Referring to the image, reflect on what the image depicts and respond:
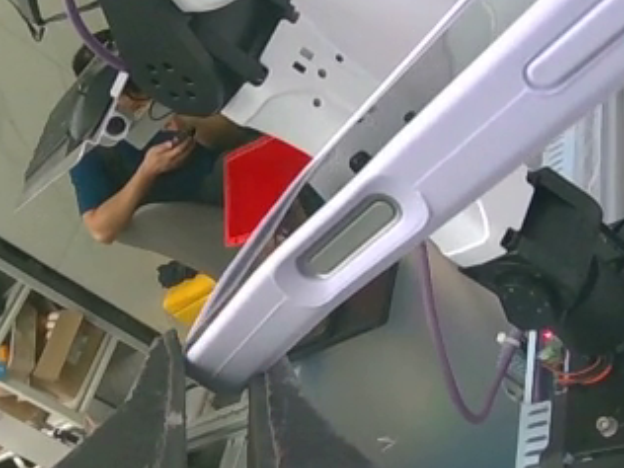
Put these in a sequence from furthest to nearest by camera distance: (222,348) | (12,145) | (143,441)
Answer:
(12,145) > (222,348) > (143,441)

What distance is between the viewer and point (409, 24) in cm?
81.3

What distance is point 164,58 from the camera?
427 millimetres

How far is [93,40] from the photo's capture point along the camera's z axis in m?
0.455

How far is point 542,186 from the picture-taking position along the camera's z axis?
0.515 m

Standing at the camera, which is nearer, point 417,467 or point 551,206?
point 551,206

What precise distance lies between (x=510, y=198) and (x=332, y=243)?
1.323 feet

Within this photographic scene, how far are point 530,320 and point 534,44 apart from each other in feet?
1.544

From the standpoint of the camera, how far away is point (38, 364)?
2669mm

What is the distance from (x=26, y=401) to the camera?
2.637 meters

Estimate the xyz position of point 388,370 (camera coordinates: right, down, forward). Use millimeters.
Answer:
(75, 138, 785)

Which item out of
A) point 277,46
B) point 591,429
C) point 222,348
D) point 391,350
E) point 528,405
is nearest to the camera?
point 222,348

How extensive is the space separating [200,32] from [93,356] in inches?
101.13

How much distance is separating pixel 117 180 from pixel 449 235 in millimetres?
1856

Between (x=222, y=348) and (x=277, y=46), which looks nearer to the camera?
(x=222, y=348)

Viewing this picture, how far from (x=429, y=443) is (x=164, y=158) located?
1.610 metres

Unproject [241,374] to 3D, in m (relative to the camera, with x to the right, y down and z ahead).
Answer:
(-0.012, 0.023, 0.126)

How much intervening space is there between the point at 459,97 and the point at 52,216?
2822 millimetres

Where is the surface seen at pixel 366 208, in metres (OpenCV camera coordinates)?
(0.007, -0.004, 0.111)

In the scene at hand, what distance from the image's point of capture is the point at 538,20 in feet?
0.323

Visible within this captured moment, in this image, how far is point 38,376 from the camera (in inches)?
104.40

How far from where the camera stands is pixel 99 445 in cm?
9.0

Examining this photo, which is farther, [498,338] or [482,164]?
[498,338]
